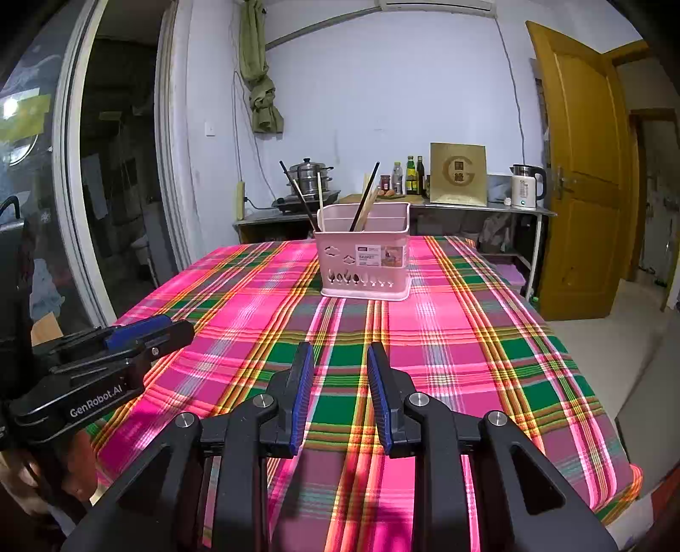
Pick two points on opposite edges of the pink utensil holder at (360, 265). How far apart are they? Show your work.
Actual size ≈ 14.2 cm
Opposite edges: (317, 252), (409, 251)
Size in the image = √((409 - 317)² + (252 - 251)²) = 92 px
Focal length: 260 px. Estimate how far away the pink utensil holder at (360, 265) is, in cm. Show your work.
Depth = focal length × actual size / size in the image = 260 × 14.2 / 92 = 40.1 cm
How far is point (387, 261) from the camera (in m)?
0.382
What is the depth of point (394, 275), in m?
0.390
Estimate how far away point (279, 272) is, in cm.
55.9
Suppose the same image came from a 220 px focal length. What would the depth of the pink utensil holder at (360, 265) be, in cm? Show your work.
Depth = focal length × actual size / size in the image = 220 × 14.2 / 92 = 34.0 cm
